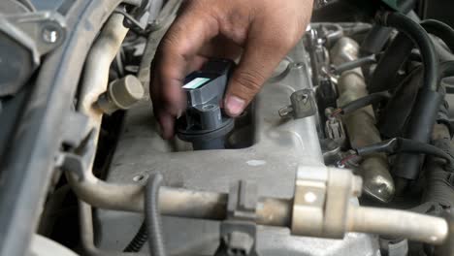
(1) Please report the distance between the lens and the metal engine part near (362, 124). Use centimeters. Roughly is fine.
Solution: It's 92 centimeters away.
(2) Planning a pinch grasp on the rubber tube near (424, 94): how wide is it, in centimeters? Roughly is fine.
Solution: About 2 centimeters across.
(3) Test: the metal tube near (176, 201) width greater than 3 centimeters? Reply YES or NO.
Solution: NO
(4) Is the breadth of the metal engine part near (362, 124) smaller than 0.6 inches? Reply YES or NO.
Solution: NO
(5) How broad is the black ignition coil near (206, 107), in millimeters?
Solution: 44 millimeters or so.
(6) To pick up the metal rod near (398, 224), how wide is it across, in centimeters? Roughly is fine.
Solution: Something like 2 centimeters.
